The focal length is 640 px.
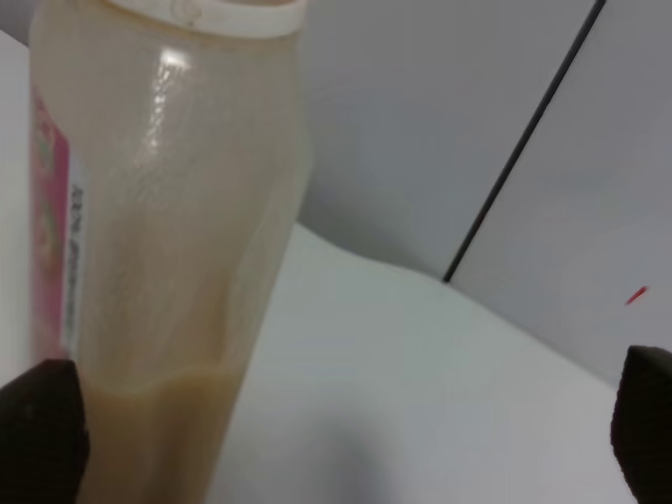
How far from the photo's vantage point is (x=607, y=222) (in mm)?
321

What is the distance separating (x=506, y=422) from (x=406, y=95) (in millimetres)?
175

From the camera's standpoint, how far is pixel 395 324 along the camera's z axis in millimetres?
271

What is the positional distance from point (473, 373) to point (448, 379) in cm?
1.5

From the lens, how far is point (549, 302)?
0.34m

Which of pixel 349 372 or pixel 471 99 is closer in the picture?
pixel 349 372

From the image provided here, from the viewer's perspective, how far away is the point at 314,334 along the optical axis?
247 millimetres

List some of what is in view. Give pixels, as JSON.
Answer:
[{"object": "little peach-tan beverage", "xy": [159, 421]}]

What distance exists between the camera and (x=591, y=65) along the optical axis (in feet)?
0.98

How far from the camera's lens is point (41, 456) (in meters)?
0.10

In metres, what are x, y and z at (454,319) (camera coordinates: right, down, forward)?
(0.053, 0.031, 0.291)

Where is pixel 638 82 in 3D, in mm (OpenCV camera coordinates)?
(137, -77, 294)

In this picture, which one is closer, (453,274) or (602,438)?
(602,438)

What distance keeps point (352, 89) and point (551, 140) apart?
10.6 centimetres

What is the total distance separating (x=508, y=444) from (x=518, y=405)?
0.03 meters

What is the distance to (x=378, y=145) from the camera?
1.154 ft

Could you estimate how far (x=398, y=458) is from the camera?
210 millimetres

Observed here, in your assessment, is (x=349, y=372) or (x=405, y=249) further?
(x=405, y=249)
